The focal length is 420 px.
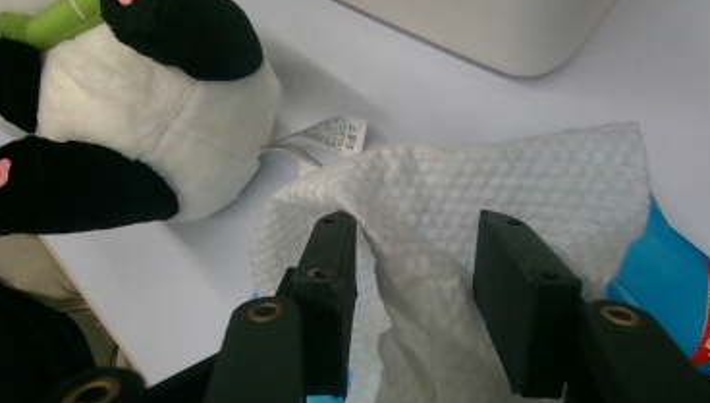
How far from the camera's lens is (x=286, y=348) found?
0.061m

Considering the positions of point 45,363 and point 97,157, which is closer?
point 97,157

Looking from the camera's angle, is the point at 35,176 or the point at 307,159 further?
the point at 307,159

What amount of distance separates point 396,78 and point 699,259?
20.4cm

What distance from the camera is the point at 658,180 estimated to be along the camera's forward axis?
224 mm

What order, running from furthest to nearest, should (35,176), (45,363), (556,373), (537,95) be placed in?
(45,363) → (537,95) → (35,176) → (556,373)

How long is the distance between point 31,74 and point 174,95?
7.2cm

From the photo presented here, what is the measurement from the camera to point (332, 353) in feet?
0.247

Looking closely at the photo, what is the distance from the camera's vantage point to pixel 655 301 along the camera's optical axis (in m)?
0.145

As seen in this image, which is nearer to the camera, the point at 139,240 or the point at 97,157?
the point at 97,157

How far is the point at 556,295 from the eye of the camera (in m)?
0.070

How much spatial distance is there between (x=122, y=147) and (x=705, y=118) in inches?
12.43

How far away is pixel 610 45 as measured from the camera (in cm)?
25.7

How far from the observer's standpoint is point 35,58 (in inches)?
8.73

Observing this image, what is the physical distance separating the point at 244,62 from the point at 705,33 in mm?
273

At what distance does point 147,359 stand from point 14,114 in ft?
0.516

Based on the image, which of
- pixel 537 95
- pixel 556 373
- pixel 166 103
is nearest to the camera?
pixel 556 373

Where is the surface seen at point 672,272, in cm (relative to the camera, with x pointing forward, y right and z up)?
(14.4, 11.5, -2.6)

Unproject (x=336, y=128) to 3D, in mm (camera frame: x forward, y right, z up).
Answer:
(275, -12, 48)

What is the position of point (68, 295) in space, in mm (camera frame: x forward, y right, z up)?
(433, -290, -96)

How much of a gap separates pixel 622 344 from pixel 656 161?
0.712ft

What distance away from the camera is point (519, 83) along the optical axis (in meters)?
0.264

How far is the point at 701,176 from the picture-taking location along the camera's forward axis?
0.219m
